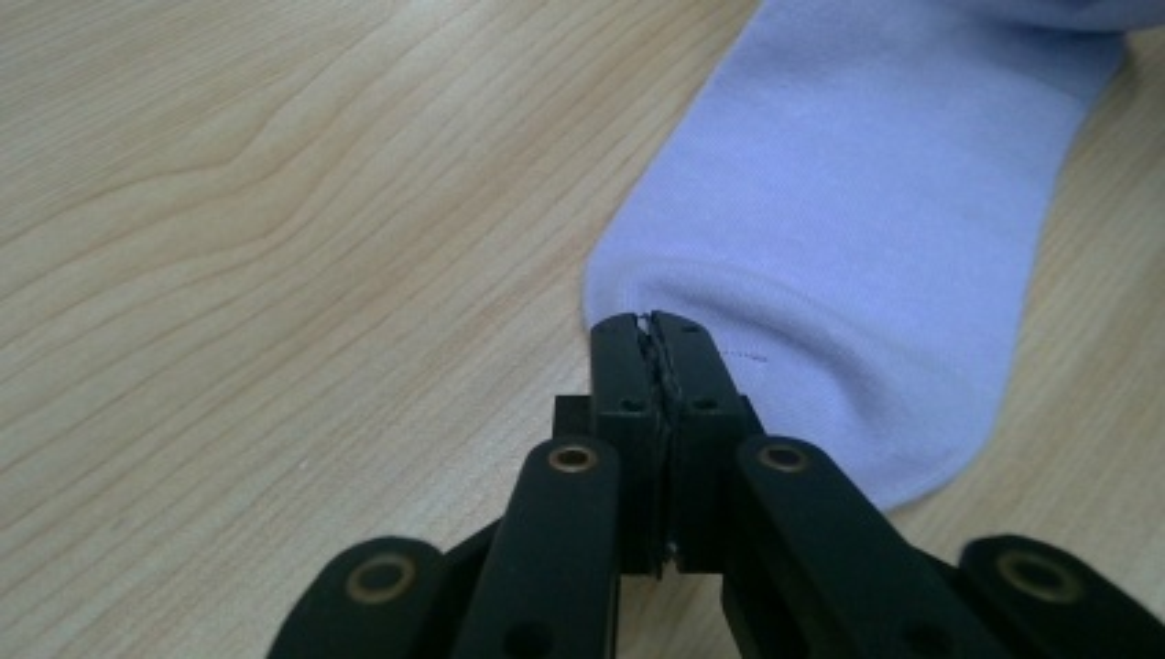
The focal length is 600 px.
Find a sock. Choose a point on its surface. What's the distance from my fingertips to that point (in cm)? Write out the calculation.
Where the fingertips would meet: at (633, 369), depth ≈ 11.4 cm
Sock: at (831, 215), depth ≈ 13.0 cm
Ahead = object depth - fingertip depth = 13.0 - 11.4 = 1.6 cm
Right of the fingertips ≈ 4.5 cm
Down from the fingertips ≈ -3.2 cm
Total distance = √(ahead² + right² + down²) = √(1.6² + 4.5² + (-3.2)²) = 5.7 cm
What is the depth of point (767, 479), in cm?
6.6
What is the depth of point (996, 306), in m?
0.121
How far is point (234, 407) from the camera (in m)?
0.114
